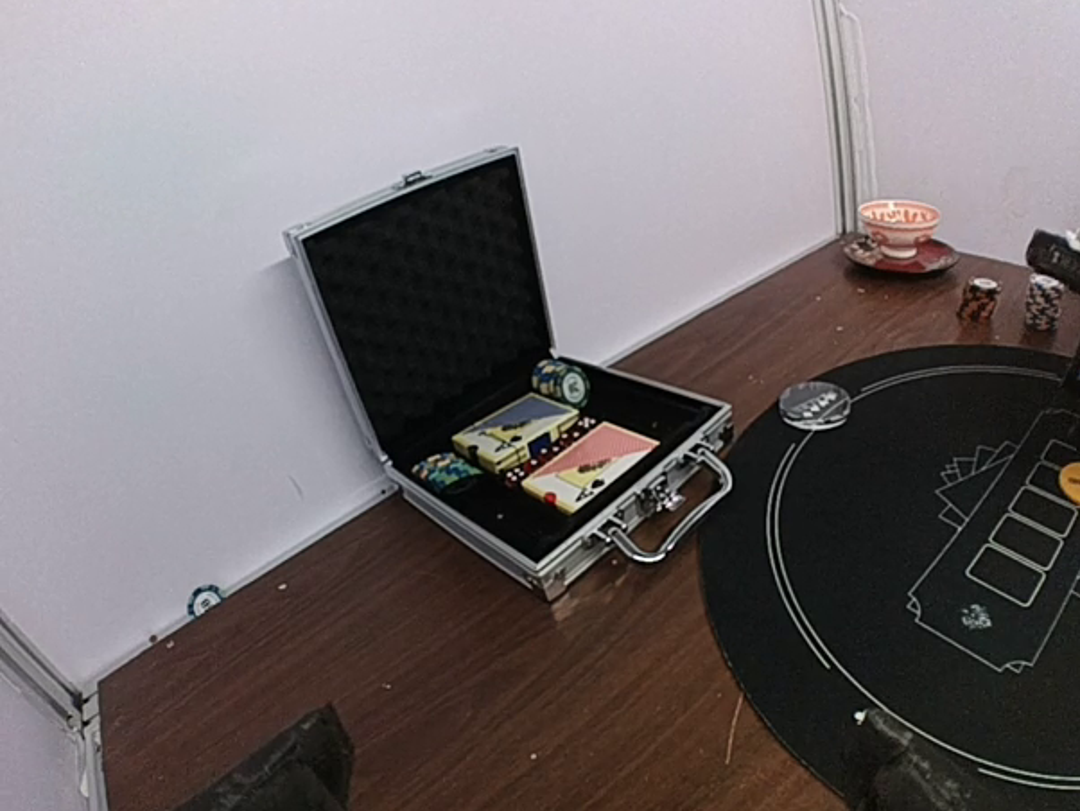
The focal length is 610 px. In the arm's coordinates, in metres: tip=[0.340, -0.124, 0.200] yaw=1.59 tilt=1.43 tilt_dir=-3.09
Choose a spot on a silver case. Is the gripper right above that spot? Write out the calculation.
Silver case: at (607, 531)
Going straight down, the gripper lands: below the image
Gap right in the image ~ -0.027 m
Gap up in the image ~ 0.240 m
Image right, in the arm's axes = (cos(yaw), sin(yaw)) = (cos(1.59), sin(1.59)) = (-0.019, 1.000)
Image up, in the arm's axes = (-sin(yaw), cos(yaw)) = (-1.000, -0.019)
Move = gap right * image right + gap up * image up = -0.027 * (-0.019, 1.000) + 0.240 * (-1.000, -0.019) = (-0.239, -0.032) m
Goal = tip + move = (0.340, -0.124) + (-0.239, -0.032) = (0.101, -0.156) m
Distance to move = sqrt((-0.239)**2 + (-0.032)**2) = 0.241 m
Lined up (within 0.02 m)? 0.241 >= 0.02, so no
